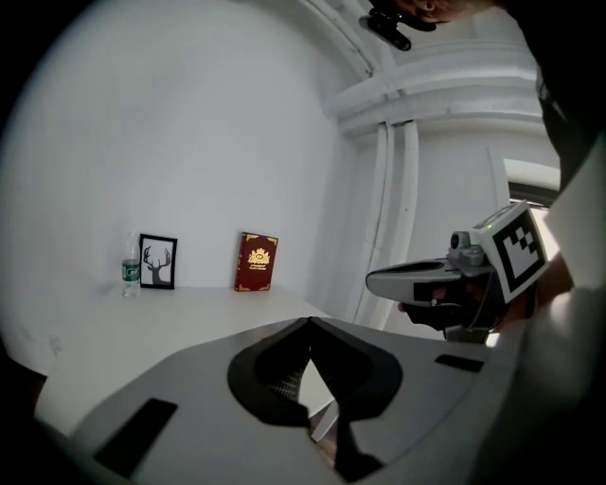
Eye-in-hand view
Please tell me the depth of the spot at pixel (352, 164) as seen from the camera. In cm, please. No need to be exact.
110 cm.
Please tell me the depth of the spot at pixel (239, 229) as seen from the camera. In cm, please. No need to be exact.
62 cm.
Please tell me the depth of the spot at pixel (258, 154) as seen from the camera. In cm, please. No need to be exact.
62 cm.
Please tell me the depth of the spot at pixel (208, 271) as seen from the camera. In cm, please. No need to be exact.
56 cm.
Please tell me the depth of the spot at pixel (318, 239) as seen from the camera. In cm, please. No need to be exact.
95 cm.
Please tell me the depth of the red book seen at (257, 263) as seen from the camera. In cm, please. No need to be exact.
65 cm.
